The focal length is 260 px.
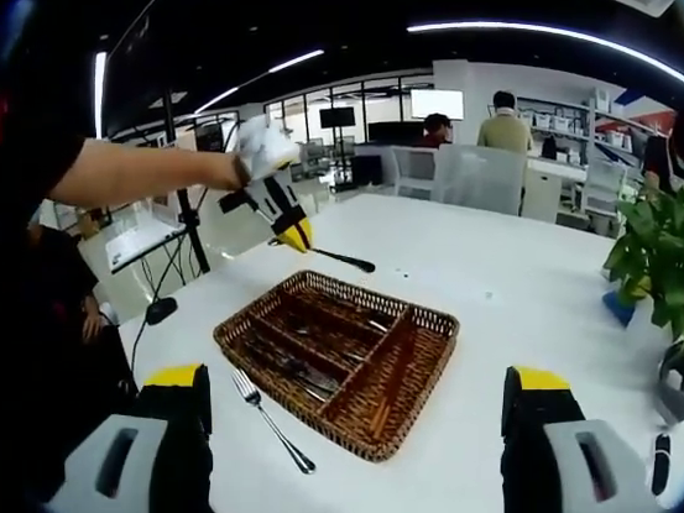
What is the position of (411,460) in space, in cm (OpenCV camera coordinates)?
(8.0, 24.8, 23.6)

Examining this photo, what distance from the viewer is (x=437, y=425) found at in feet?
0.91

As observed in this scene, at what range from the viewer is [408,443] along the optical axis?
26.1cm

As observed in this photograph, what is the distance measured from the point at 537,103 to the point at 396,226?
482.3cm

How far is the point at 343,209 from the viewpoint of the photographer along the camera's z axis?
108.1 centimetres

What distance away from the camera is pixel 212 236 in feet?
10.50

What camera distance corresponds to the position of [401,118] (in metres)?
5.02

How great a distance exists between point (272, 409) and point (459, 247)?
632mm

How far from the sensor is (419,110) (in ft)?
8.81

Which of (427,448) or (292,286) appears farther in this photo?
(292,286)

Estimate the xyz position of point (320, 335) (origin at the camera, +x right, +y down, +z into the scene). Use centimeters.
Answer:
(-3.8, 14.1, 44.9)

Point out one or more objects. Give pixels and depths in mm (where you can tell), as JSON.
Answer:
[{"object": "loose fork", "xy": [272, 422], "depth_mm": 303}, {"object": "plant", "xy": [673, 250]}, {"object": "tray", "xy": [419, 380], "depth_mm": 345}]

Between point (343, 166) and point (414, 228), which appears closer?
point (414, 228)

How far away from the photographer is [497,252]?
652 millimetres

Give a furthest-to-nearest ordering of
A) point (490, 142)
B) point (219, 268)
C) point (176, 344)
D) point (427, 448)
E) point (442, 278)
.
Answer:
point (490, 142) > point (219, 268) > point (442, 278) > point (176, 344) > point (427, 448)

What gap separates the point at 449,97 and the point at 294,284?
10.086ft

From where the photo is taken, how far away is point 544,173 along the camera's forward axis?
1.99 meters

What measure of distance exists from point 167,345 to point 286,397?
334 millimetres
